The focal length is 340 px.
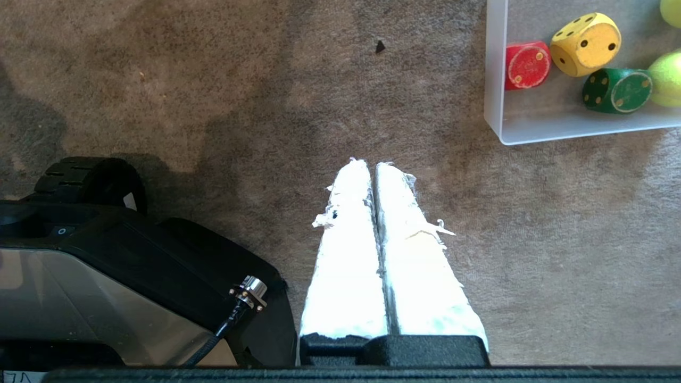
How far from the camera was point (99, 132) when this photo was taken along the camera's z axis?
467 mm

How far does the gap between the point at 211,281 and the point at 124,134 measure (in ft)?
0.920

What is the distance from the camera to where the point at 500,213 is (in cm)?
49.8

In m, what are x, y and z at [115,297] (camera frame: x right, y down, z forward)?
(-0.180, 0.082, 0.270)

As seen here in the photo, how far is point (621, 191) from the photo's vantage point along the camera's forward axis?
18.94 inches

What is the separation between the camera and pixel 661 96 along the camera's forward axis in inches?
15.12

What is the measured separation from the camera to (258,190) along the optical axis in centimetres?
49.3

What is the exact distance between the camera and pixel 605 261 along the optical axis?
20.78 inches

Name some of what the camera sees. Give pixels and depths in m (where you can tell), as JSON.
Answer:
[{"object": "yellow die", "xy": [584, 43], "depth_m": 0.363}, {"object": "frosted clear box", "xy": [493, 79]}, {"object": "dark green die", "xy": [616, 90], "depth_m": 0.377}, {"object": "red die", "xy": [527, 64], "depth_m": 0.369}]

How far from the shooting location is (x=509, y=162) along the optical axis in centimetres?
46.7

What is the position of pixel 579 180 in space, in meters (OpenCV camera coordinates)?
(0.333, -0.019, 0.475)

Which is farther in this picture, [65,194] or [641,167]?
[641,167]

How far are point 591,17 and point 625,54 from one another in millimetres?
88

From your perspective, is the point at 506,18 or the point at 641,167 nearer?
the point at 506,18

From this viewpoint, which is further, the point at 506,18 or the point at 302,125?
the point at 302,125

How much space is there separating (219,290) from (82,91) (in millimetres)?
343

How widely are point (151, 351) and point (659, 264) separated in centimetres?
70.0

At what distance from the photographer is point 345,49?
417 mm
